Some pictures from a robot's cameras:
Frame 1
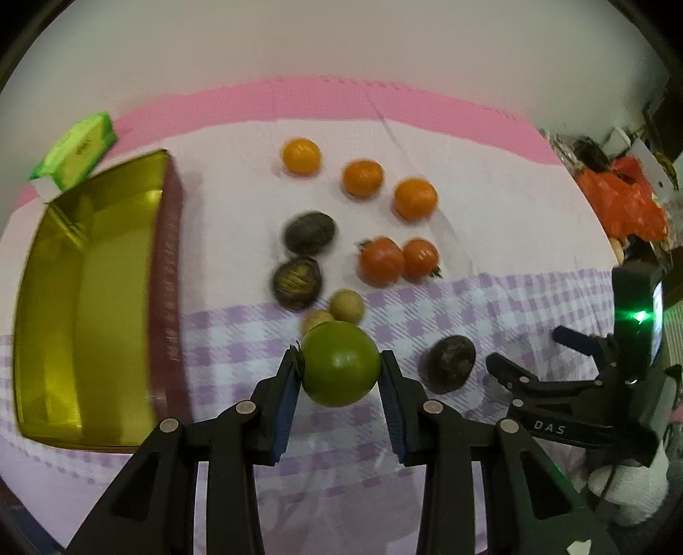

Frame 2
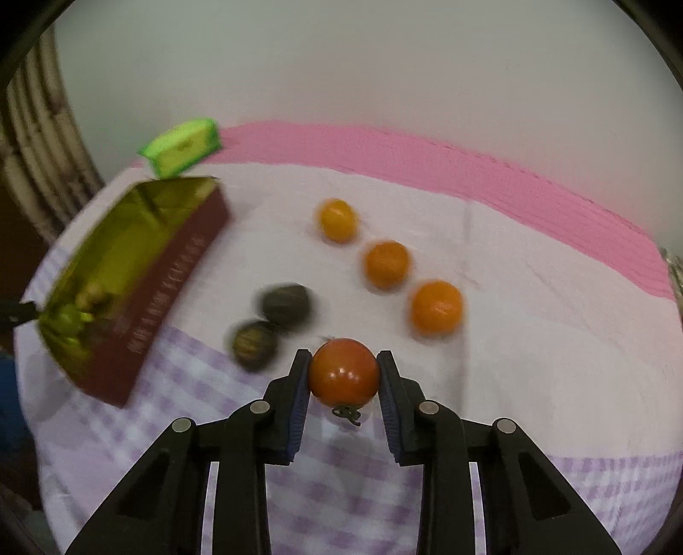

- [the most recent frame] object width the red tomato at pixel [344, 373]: 3.0 cm
